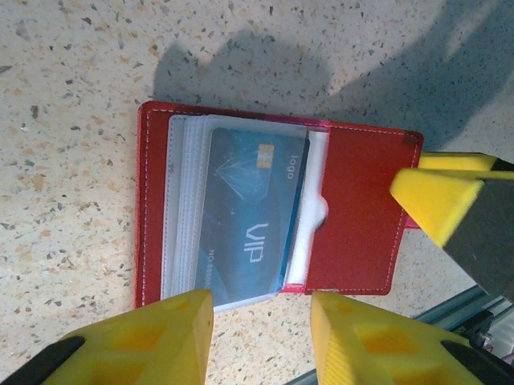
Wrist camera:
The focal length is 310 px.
Before I go further, how long is the blue credit card? Report lengths in centimeters. No need to be exact. -> 8
What's the as-the-crow-flies distance from the red card holder at [356, 244] to the blue credit card at [255, 170]? Report lengths in centimeters. No need to be exact. -> 9
When you look at this picture and think about how far things are from the camera, which would you say is nearer, the blue credit card or the red card holder? -> blue credit card
